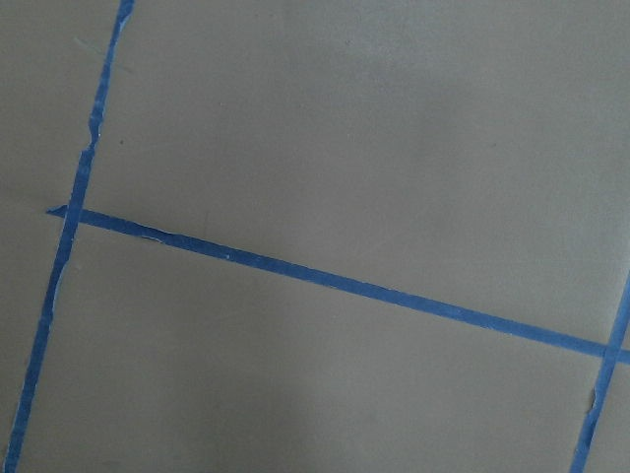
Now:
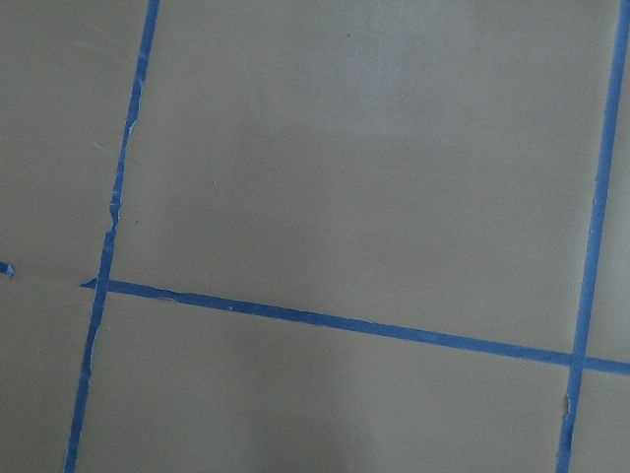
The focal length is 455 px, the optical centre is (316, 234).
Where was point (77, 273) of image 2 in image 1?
[43, 196]
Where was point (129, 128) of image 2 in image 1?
[120, 24]
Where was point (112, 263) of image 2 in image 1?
[87, 189]
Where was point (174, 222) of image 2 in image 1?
[168, 147]
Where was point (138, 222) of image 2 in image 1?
[123, 142]
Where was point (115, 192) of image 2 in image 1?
[97, 103]
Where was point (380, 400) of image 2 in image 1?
[389, 377]
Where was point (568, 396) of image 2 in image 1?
[596, 390]
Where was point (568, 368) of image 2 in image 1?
[600, 359]
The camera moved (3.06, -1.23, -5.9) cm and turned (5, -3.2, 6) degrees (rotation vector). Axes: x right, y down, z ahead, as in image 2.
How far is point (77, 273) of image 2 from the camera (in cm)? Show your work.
Match in image 1: (43, 196)
Lens distortion: small
Without the rotation = (43, 196) rotated by (-5, 3.2, -6) degrees = (76, 263)
Shift in y = 263 - 273 = -10 px
Pixels from centre = 263 - 234 = 29 px
Depth = (focal length * move down - pixels from centre * move ahead) / shift = (455 * (-1.23) - 29 * (-5.9)) / (-10) = (-559.65 - (-171.1)) / (-10) = -388.55 / (-10) = 38.9 cm
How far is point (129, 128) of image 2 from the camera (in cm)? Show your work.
Match in image 1: (120, 24)
Lens distortion: small
Without the rotation = (120, 24) rotated by (-5, 3.2, -6) degrees = (138, 93)
Shift in y = 93 - 128 = -35 px
Pixels from centre = 93 - 234 = -141 px
Depth = (focal length * move down - pixels from centre * move ahead) / shift = (455 * (-1.23) - (-141) * (-5.9)) / (-35) = (-559.65 - 831.9) / (-35) = -1391.55 / (-35) = 39.8 cm
